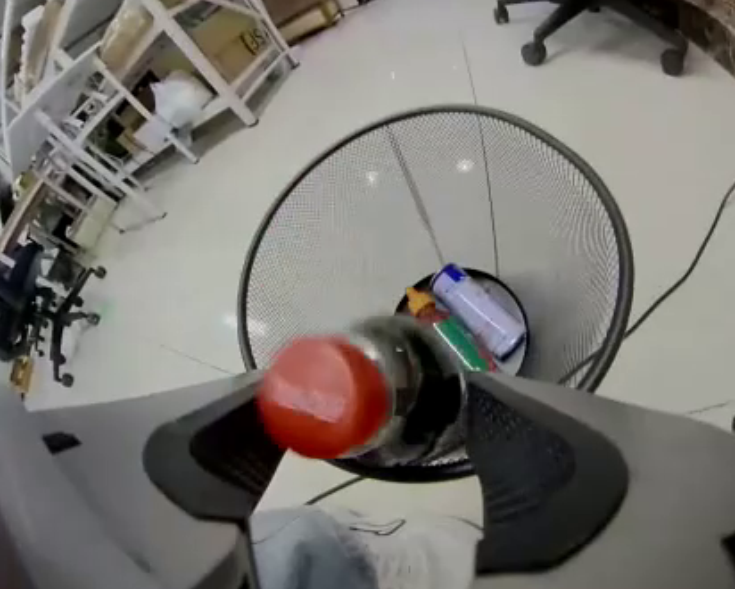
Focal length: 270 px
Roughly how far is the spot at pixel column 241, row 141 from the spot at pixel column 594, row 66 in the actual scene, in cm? approx. 129.5 centimetres
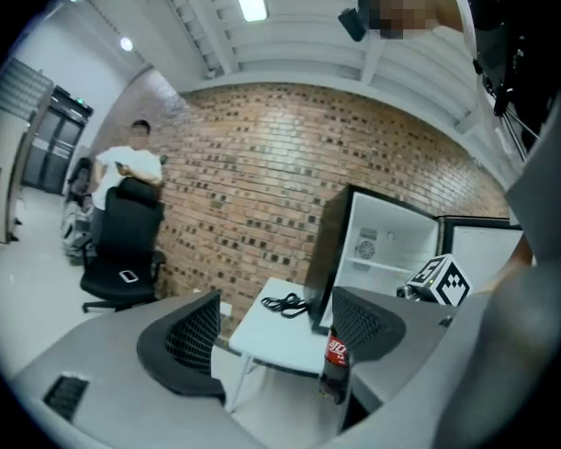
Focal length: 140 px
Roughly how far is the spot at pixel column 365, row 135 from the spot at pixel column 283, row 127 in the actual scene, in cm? approx. 68.4 centimetres
